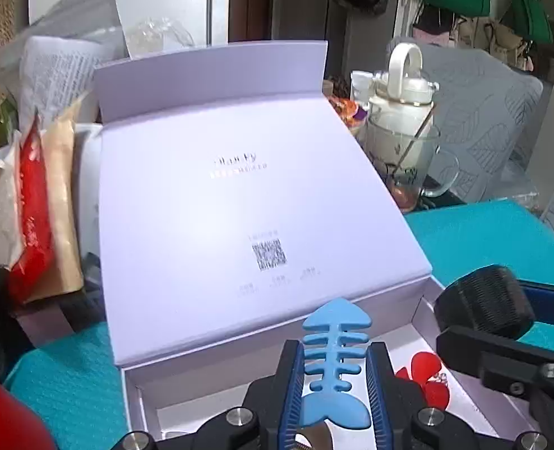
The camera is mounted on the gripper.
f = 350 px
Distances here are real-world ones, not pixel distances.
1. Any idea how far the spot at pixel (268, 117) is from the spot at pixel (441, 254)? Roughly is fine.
around 0.22 m
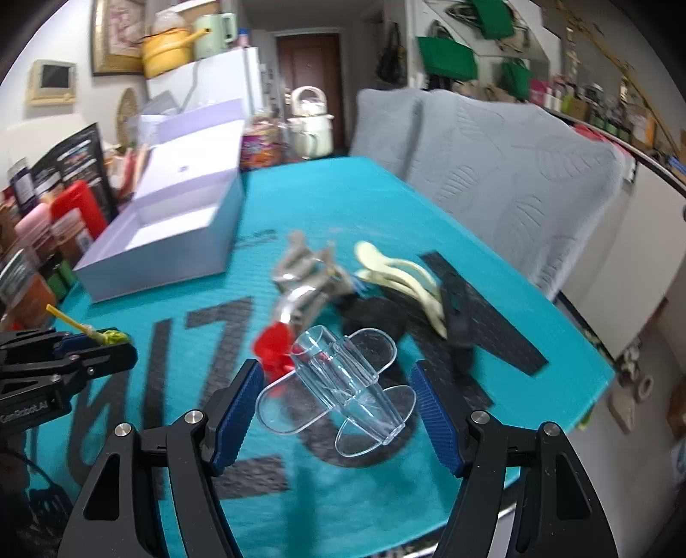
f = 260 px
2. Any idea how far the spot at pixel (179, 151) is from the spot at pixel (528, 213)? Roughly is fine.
around 0.66 m
